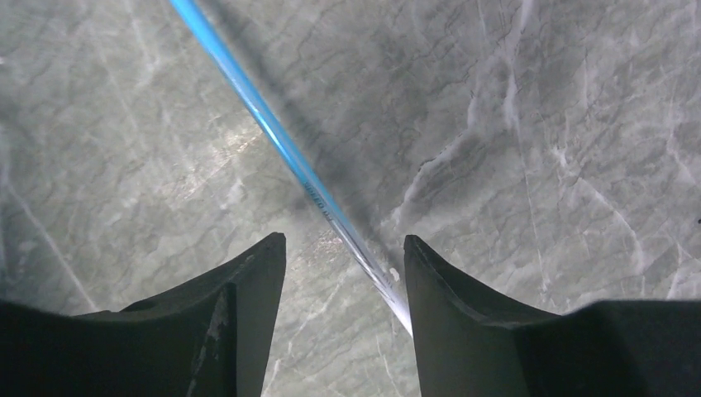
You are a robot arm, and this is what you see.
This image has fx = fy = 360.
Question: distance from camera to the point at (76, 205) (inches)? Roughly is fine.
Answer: The point at (76, 205) sits about 6 in away.

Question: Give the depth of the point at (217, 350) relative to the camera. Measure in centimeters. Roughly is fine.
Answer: Around 8 cm.

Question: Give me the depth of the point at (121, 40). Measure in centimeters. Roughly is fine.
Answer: The camera is 14 cm from the point at (121, 40).

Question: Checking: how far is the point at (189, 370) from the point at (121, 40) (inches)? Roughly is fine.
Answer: Roughly 5 in in a straight line.

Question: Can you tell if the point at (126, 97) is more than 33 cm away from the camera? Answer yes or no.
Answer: No.

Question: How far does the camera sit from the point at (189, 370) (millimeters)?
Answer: Looks like 67 mm.

